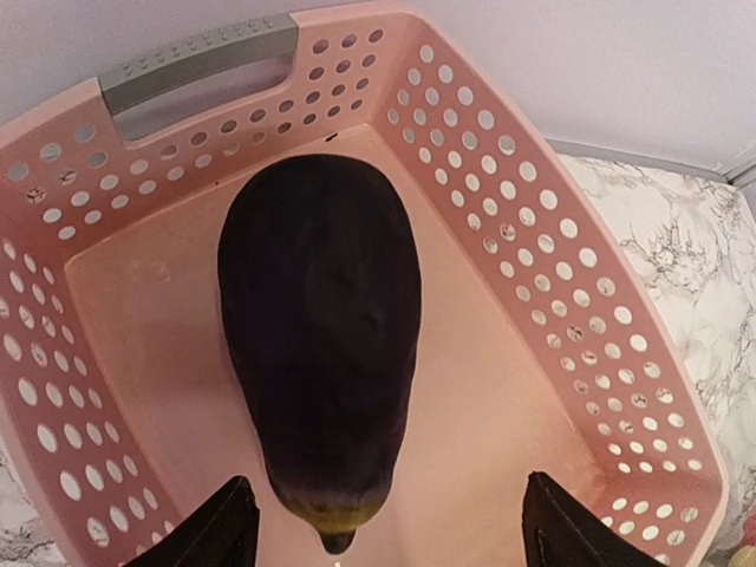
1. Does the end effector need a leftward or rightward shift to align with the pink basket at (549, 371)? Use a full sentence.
Relative to the end effector, the pink basket at (549, 371) falls on the right.
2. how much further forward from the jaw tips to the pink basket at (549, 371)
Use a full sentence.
The axial distance from the jaws to the pink basket at (549, 371) is 4.1 in.
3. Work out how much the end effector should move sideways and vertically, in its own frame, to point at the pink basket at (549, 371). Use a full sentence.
The alignment correction needed for the pink basket at (549, 371) in gripper coordinates is 3.5 in to the right and 1.5 in down.
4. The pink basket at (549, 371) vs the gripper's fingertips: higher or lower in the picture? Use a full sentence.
The pink basket at (549, 371) is higher in the picture.
